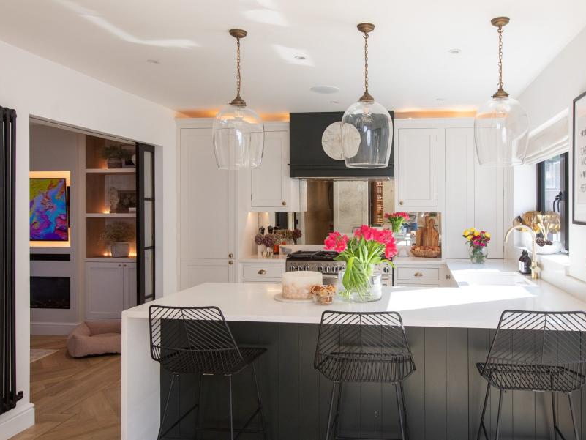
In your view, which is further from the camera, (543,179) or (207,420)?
(543,179)

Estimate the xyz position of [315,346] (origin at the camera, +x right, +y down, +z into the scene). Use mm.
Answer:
(129, 722, 3014)

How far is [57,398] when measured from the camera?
4.09m

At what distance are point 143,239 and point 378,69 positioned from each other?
2773 mm

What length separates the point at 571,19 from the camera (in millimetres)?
2970

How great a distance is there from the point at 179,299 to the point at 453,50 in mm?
2375

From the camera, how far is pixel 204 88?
14.9ft

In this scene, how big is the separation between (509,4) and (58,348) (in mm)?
5180

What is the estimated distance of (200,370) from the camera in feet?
8.62

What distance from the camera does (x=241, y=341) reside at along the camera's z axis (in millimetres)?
3072

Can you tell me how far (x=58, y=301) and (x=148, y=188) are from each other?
6.53 feet

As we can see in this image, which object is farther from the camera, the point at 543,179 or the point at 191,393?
the point at 543,179

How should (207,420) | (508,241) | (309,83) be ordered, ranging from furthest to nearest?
1. (508,241)
2. (309,83)
3. (207,420)

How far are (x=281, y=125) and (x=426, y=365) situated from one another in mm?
3411

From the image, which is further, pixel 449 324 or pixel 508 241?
pixel 508 241

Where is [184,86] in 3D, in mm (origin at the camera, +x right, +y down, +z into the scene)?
(-930, -1143, 4519)

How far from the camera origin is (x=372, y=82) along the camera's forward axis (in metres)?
4.35

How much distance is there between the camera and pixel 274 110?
551cm

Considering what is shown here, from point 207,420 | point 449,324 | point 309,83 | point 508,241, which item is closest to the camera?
point 449,324

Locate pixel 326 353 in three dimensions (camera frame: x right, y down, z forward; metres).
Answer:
(0.17, 0.67, 2.65)

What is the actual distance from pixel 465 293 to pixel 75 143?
4806 millimetres

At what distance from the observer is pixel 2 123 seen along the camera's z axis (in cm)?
327

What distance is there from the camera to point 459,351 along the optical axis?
2.88 meters
